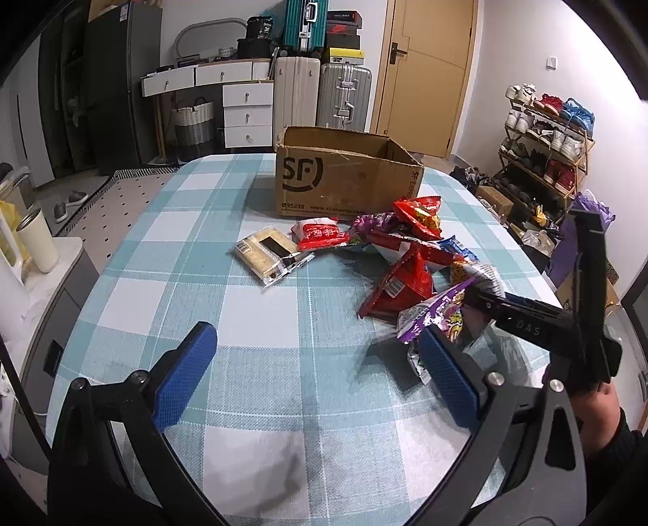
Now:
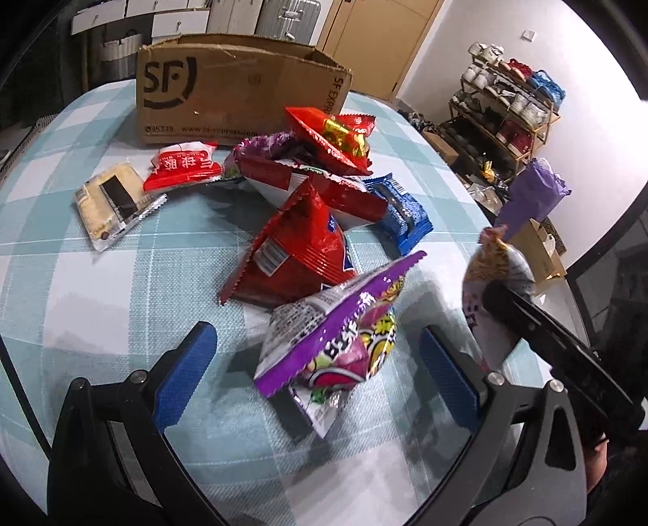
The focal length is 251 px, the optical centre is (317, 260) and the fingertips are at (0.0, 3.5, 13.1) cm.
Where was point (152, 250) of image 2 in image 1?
[308, 287]
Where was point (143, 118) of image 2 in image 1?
[281, 197]
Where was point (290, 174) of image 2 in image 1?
[400, 242]
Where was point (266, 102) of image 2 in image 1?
[369, 191]
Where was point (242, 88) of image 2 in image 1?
[353, 181]
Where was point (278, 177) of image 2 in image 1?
[393, 243]
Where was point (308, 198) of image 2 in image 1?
[415, 255]
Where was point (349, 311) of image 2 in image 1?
[436, 305]
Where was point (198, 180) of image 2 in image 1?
[334, 244]
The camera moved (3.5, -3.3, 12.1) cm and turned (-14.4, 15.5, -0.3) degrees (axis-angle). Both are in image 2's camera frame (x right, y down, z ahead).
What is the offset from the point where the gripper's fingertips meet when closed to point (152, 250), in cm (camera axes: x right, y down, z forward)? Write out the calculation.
In image 1: (308, 287)
Lens distortion: too large to triangulate
Depth by eye ≈ 15.8 cm
Right of the camera ≈ -12.3 cm
Down from the camera ≈ -0.7 cm
Offset = (right, down, depth) − fingertips = (-12.3, -0.7, 15.8) − (0.0, 3.5, 13.1) = (-12.3, -4.2, 2.7) cm
Between the fingers? no
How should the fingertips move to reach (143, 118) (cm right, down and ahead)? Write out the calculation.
In image 1: (281, 197)
Lens distortion: too large to triangulate
Depth by eye ≈ 18.7 cm
Right of the camera ≈ -18.5 cm
Down from the camera ≈ -15.1 cm
Offset = (right, down, depth) − fingertips = (-18.5, -15.1, 18.7) − (0.0, 3.5, 13.1) = (-18.5, -18.6, 5.6) cm
Between the fingers? no
